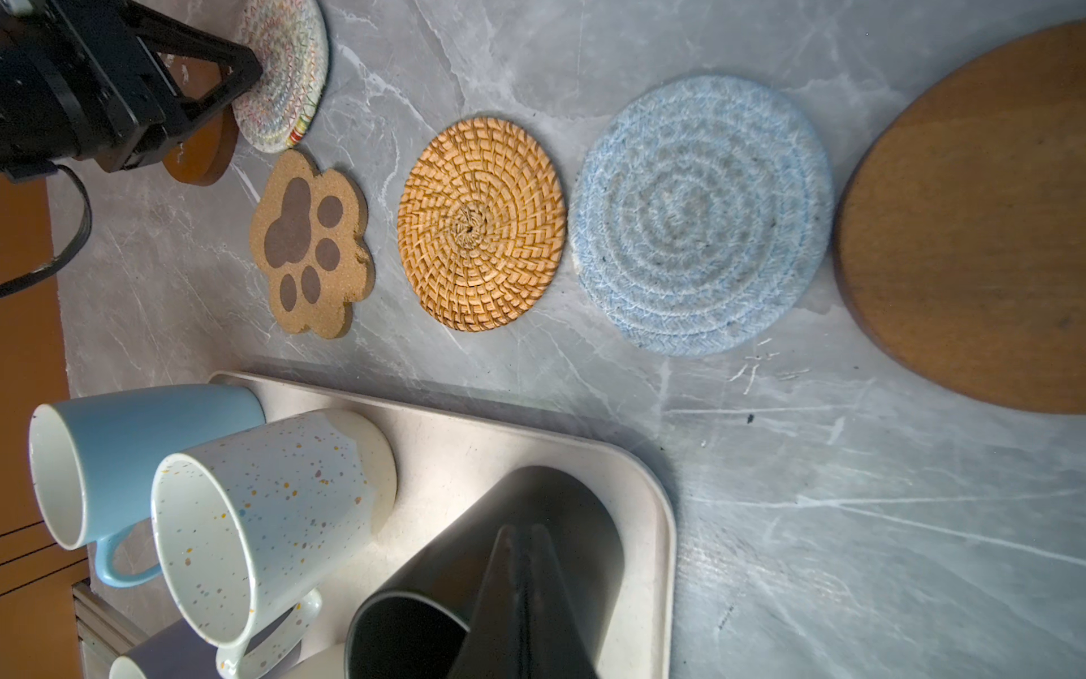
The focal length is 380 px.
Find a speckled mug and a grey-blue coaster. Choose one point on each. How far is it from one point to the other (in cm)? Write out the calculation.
Speckled mug: pixel (269, 503), depth ≈ 17.4 cm
Grey-blue coaster: pixel (703, 218), depth ≈ 16.0 cm
Offset in the image plane ≈ 22.5 cm
Depth offset = 17.4 - 16.0 = 1.4 cm
Total distance = √(offset in the image plane² + depth offset²) = √(22.5² + 1.4²) = 22.5 cm
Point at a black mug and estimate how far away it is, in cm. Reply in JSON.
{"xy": [409, 626], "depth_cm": 15.9}
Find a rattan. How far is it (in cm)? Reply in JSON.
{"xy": [481, 203], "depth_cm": 20.6}
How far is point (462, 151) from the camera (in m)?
0.21
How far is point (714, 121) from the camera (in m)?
0.15
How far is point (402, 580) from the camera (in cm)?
12.6
